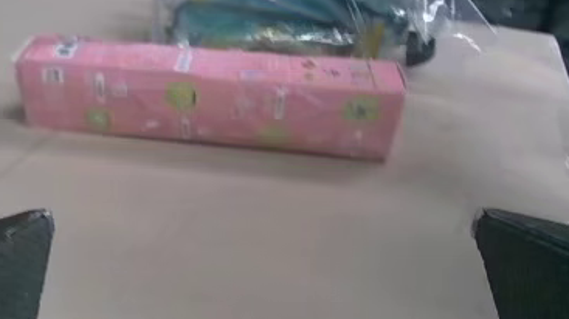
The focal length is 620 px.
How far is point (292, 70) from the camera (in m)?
0.400
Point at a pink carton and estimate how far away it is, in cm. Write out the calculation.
Pixel: (323, 104)
Edges: (19, 83), (401, 111)
Span in the image = √((401 − 19)² + (111 − 83)²) = 383 px
Real span ≈ 25.2 cm
Distance = focal length × real span ÷ span in the image = 620 × 25.2 ÷ 383 = 40.8 cm
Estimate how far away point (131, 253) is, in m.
0.324
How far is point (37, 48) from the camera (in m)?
0.412
